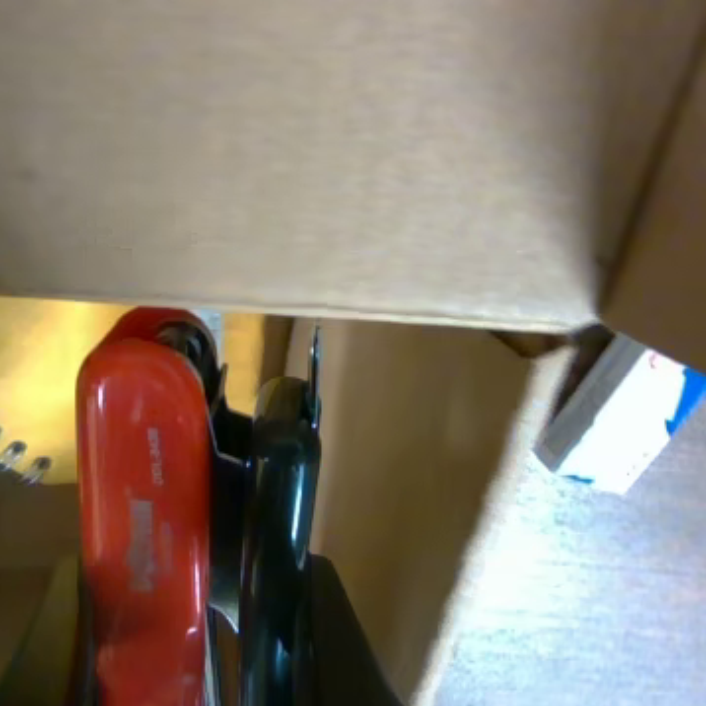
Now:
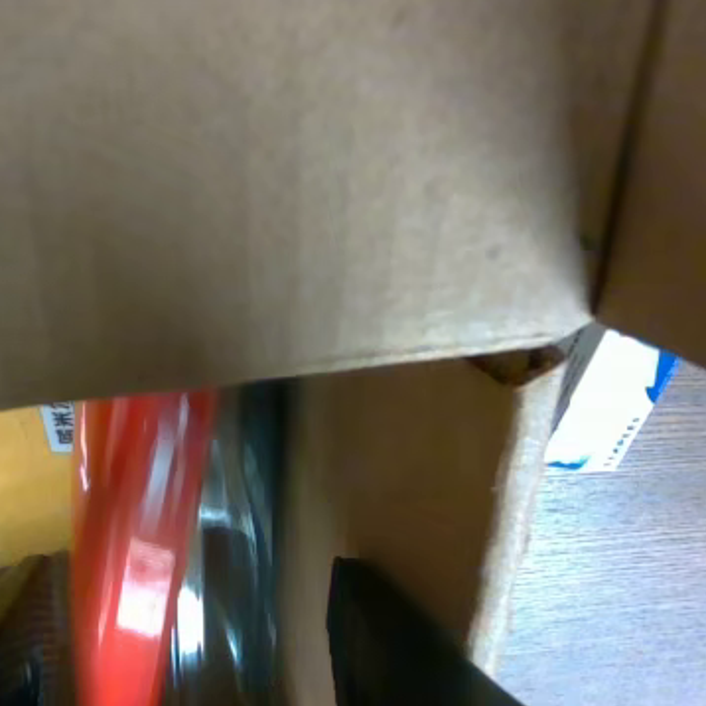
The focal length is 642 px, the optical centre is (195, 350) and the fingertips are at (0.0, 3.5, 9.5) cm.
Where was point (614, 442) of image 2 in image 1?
[628, 466]
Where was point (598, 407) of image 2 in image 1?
[619, 428]
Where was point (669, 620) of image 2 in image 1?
[650, 647]
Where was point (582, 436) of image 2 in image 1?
[599, 455]
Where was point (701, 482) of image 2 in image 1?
[700, 520]
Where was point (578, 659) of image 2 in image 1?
[560, 668]
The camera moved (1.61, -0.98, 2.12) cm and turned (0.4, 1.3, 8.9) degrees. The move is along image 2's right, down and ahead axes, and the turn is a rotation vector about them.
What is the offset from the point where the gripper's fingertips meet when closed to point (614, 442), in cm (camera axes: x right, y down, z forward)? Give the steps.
Same point in image 1: (628, 466)
Lens distortion: small
With the camera's turn undone = (628, 466) rotated by (-0.4, -1.3, -8.9) degrees = (620, 402)
Disparity in y = 402 - 442 = -40 px
Pixels from centre = 402 - 350 = 52 px
Depth = (focal length · move down - pixels from centre · move ahead) / disparity = (642 · (-0.98) - 52 · 2.12) / (-40) = (-629.16 - 110.24) / (-40) = -739.4 / (-40) = 18.5 cm
Right of the camera = (x - centre x) · depth / focal length = (614 - 195) · 18.5 / 642 = 12.1 cm
Down from the camera = (y - centre y) · depth / focal length = (442 - 350) · 18.5 / 642 = 2.7 cm
From the fingertips = (right, down, depth) - fingertips = (12.1, 2.7, 18.5) - (0.0, 3.5, 9.5) = (12.1, -0.8, 9.0) cm
Between the fingers? no
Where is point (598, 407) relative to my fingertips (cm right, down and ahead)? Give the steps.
Same point in image 1: (619, 428)
Lens distortion: small
With the camera's turn undone = (619, 428) rotated by (-0.4, -1.3, -8.9) degrees = (606, 367)
Disparity in y = 367 - 407 = -40 px
Pixels from centre = 367 - 350 = 17 px
Depth = (focal length · move down - pixels from centre · move ahead) / disparity = (642 · (-0.98) - 17 · 2.12) / (-40) = (-629.16 - 36.04) / (-40) = -665.2 / (-40) = 16.6 cm
Right of the camera = (x - centre x) · depth / focal length = (598 - 195) · 16.6 / 642 = 10.4 cm
Down from the camera = (y - centre y) · depth / focal length = (407 - 350) · 16.6 / 642 = 1.5 cm
From the fingertips = (right, down, depth) - fingertips = (10.4, 1.5, 16.6) - (0.0, 3.5, 9.5) = (10.4, -2.0, 7.1) cm
Between the fingers? no
